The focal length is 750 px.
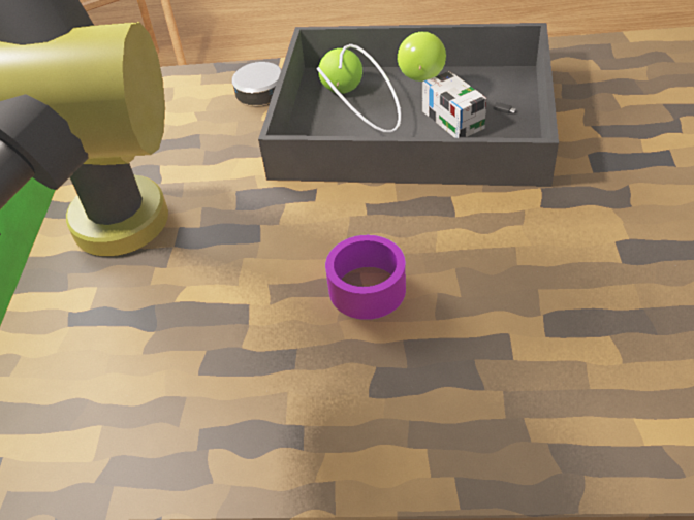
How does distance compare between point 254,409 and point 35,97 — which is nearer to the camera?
point 35,97

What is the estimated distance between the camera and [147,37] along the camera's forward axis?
23.95 inches

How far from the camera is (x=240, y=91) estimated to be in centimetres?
120.8

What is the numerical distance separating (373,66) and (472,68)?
0.163 meters

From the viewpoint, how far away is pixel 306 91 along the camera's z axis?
1237mm

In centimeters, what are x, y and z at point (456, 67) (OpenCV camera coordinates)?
(18.1, -31.7, 124.8)

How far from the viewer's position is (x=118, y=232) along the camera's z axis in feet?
3.248

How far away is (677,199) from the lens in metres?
1.002

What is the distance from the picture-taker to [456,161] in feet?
3.364

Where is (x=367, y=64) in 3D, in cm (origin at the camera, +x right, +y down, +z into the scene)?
(3.4, -32.9, 126.7)

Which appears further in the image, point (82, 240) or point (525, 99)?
point (525, 99)

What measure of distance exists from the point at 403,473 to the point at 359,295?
0.209 metres

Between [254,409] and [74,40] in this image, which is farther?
[254,409]

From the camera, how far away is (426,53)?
1.104 meters

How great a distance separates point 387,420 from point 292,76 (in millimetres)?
620

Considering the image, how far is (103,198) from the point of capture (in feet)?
3.181

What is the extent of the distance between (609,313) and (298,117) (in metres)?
0.566
